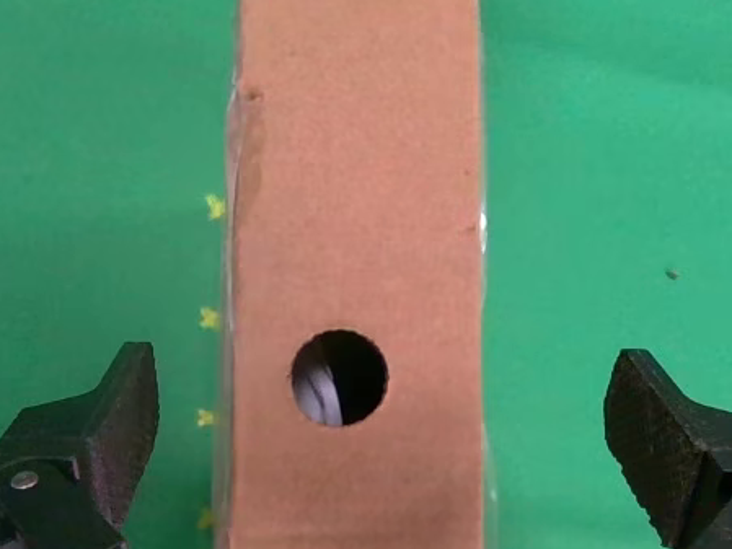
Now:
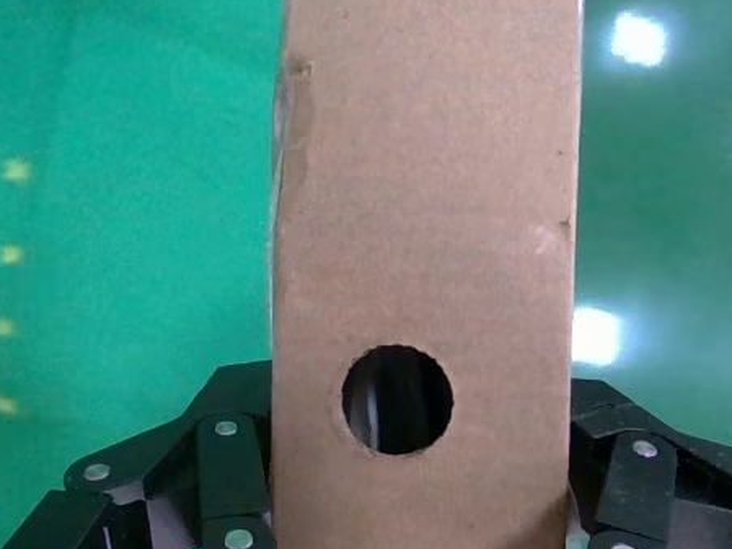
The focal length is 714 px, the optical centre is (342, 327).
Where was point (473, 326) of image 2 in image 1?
moved
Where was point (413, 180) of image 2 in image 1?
moved
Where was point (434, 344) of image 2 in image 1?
moved
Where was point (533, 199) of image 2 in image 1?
moved
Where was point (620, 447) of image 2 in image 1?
on the gripper
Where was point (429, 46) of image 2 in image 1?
moved
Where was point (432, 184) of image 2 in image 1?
moved
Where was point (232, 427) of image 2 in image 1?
on the gripper
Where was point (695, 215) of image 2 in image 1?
out of view
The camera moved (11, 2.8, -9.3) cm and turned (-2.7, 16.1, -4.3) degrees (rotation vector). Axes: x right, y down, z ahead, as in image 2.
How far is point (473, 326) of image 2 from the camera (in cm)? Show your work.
In image 1: it moved, so can't triangulate
Depth by eye ≈ 11.6 cm
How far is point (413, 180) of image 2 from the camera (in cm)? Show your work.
In image 1: it moved, so can't triangulate
Depth by eye ≈ 11.4 cm
